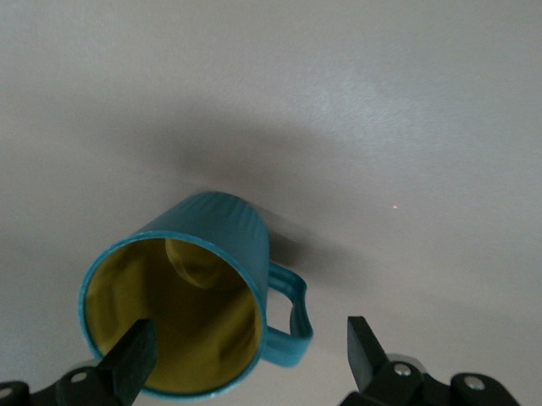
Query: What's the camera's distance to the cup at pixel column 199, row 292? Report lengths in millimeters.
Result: I'd estimate 226 millimeters.
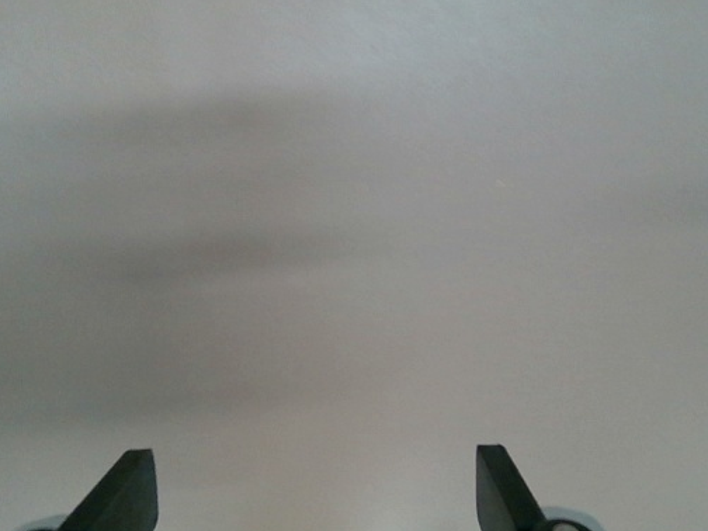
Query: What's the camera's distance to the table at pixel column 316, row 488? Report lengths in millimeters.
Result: I'd estimate 560 millimeters.
